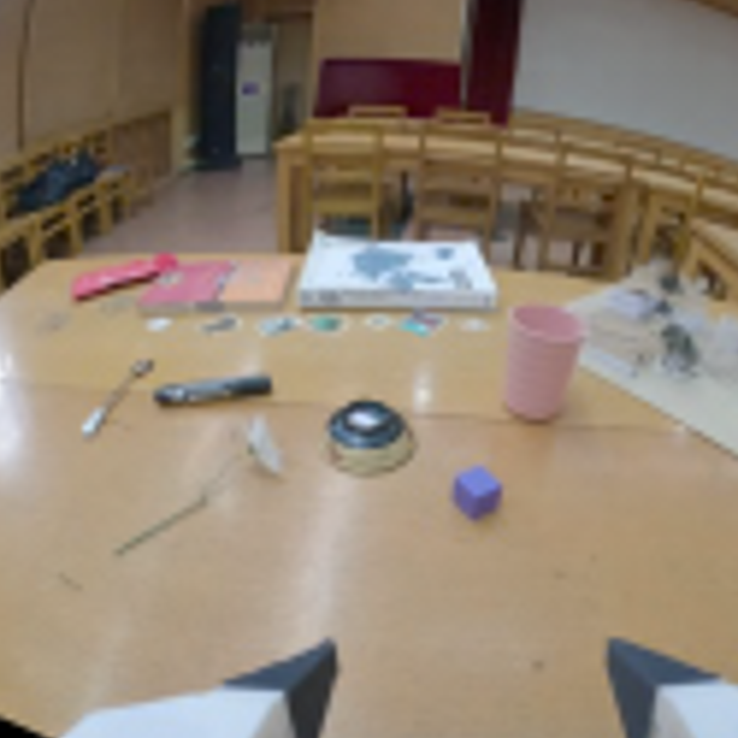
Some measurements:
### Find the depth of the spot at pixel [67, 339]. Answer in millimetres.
688

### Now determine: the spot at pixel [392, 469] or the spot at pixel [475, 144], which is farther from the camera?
spot at pixel [475, 144]

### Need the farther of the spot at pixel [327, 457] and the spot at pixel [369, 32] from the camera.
spot at pixel [369, 32]

